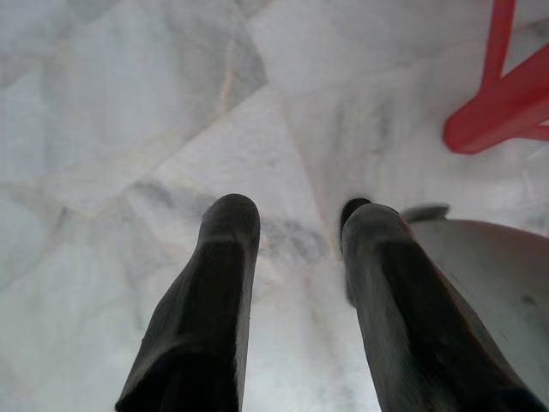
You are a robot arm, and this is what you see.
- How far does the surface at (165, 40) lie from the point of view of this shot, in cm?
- 67.7 cm.
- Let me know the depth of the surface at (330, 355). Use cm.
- 62.7 cm.
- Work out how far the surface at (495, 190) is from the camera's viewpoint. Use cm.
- 61.2 cm.
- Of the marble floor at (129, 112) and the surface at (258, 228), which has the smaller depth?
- The surface at (258, 228).
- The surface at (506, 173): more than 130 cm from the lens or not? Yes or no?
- No.
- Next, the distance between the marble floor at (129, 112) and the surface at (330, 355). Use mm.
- 597 mm.
